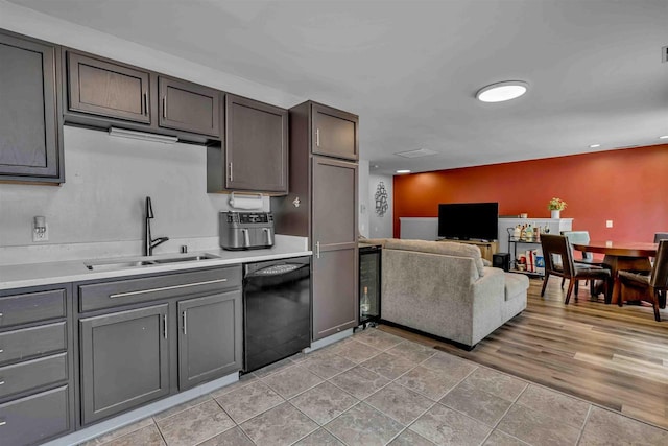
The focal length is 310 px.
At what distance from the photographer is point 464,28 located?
208cm

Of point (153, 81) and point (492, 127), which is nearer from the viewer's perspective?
point (153, 81)

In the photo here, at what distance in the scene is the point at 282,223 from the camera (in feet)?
9.90

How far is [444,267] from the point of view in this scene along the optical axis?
9.64 feet

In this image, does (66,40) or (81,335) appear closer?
(81,335)

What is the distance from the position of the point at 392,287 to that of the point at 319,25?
2.50 m

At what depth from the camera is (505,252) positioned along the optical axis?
6699 millimetres

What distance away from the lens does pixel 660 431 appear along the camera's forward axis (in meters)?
1.75

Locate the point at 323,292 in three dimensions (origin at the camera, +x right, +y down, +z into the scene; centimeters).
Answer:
(-10, 63, 284)

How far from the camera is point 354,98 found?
11.0ft

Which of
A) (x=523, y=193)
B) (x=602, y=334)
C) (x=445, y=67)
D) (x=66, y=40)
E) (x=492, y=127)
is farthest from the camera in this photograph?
(x=523, y=193)

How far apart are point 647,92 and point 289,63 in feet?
11.5

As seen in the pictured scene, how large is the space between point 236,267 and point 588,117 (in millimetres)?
4444

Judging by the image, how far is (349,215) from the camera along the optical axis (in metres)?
3.05

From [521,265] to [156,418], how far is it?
6457 millimetres

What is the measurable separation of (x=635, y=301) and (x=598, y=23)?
3.85 m

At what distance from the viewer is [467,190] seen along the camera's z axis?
752 centimetres

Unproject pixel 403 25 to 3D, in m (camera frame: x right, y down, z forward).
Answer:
(0.46, -1.30, 2.06)

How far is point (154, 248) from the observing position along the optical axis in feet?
8.10

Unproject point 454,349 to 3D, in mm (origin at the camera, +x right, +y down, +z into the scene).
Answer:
(1089, 1141, 2828)

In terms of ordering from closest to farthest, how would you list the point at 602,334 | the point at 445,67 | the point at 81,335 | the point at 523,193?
the point at 81,335
the point at 445,67
the point at 602,334
the point at 523,193

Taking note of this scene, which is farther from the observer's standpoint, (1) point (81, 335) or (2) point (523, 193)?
(2) point (523, 193)

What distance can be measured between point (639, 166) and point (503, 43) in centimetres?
508
